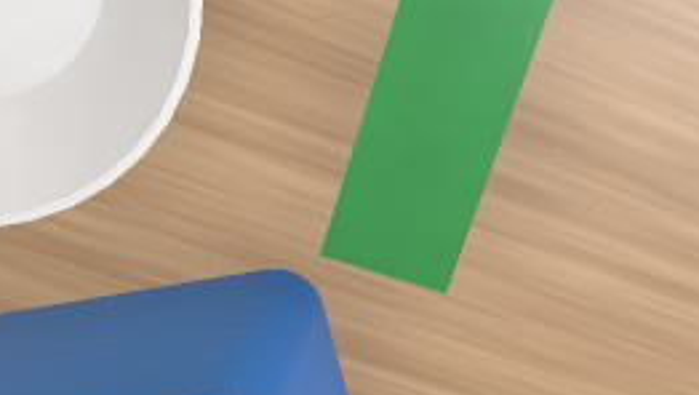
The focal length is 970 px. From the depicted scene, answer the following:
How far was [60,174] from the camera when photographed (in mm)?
300

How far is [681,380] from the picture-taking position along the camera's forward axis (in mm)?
320

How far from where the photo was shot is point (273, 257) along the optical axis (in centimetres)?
32.4

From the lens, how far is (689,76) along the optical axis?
0.282 meters

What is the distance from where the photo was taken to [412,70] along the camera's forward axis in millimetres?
262

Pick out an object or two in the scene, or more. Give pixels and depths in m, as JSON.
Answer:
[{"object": "block", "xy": [441, 105], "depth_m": 0.265}]

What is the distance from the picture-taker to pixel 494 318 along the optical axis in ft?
1.053
